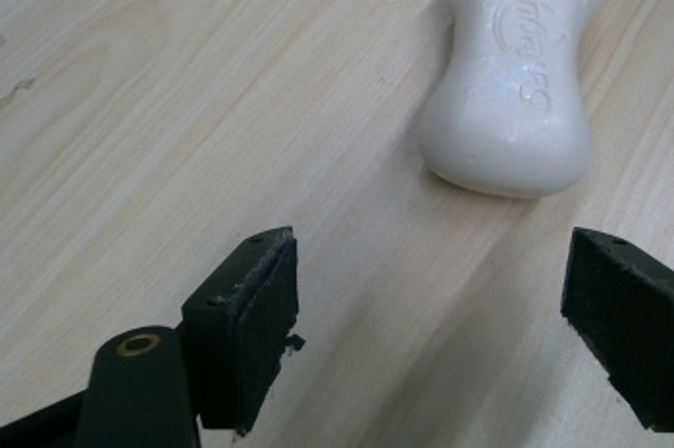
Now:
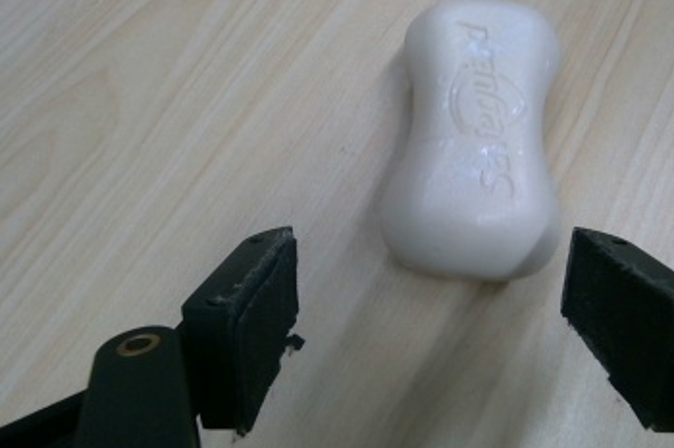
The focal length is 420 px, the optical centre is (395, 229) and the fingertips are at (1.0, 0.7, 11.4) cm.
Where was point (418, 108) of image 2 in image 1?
[461, 33]
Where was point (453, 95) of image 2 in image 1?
[497, 17]
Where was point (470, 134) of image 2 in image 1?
[511, 53]
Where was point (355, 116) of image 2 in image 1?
[394, 50]
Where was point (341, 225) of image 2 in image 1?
[377, 147]
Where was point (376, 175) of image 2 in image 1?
[413, 104]
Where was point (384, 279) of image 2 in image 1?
[415, 197]
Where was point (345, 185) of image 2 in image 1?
[382, 111]
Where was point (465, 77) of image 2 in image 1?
[508, 3]
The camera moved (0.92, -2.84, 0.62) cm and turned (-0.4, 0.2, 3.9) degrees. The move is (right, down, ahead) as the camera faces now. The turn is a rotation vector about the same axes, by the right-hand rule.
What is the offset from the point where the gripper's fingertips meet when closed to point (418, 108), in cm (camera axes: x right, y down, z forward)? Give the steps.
Match in image 1: (461, 33)
Lens distortion: small
Without the rotation = (461, 33) rotated by (0.4, -0.2, -3.9) degrees = (446, 26)
Shift in y = 26 - 108 = -82 px
Pixels from centre = 26 - 229 = -203 px
Depth = (focal length · move down - pixels from centre · move ahead) / shift = (420 · (-2.84) - (-203) · 0.62) / (-82) = (-1192.8 - (-125.86)) / (-82) = -1066.94 / (-82) = 13.0 cm
Right of the camera = (x - centre x) · depth / focal length = (418 - 395) · 13.0 / 420 = 0.7 cm
Down from the camera = (y - centre y) · depth / focal length = (108 - 229) · 13.0 / 420 = -3.7 cm
From the fingertips = (right, down, depth) - fingertips = (0.7, -3.7, 13.0) - (1.0, 0.7, 11.4) = (-0.3, -4.4, 1.6) cm
Between the fingers? no
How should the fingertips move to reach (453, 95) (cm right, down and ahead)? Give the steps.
Match in image 1: (497, 17)
Lens distortion: small
Without the rotation = (497, 17) rotated by (0.4, -0.2, -3.9) degrees = (481, 7)
Shift in y = 7 - 95 = -88 px
Pixels from centre = 7 - 229 = -222 px
Depth = (focal length · move down - pixels from centre · move ahead) / shift = (420 · (-2.84) - (-222) · 0.62) / (-88) = (-1192.8 - (-137.64)) / (-88) = -1055.16 / (-88) = 12.0 cm
Right of the camera = (x - centre x) · depth / focal length = (453 - 395) · 12.0 / 420 = 1.7 cm
Down from the camera = (y - centre y) · depth / focal length = (95 - 229) · 12.0 / 420 = -3.8 cm
From the fingertips = (right, down, depth) - fingertips = (1.7, -3.8, 12.0) - (1.0, 0.7, 11.4) = (0.7, -4.5, 0.6) cm
Between the fingers? no
